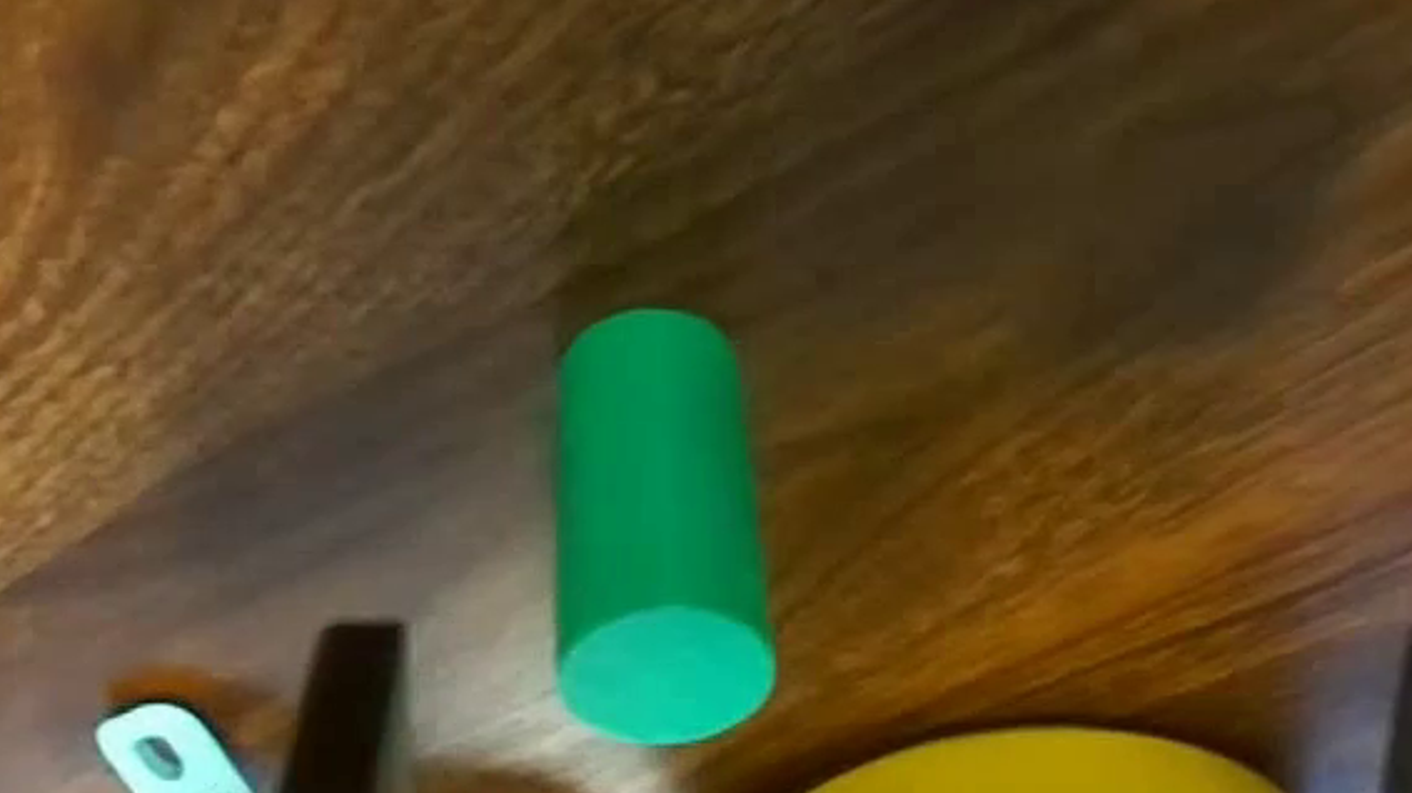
For the green cylinder, the width is 0.027 m.
The green cylinder lies at roughly 0.233 m from the camera.
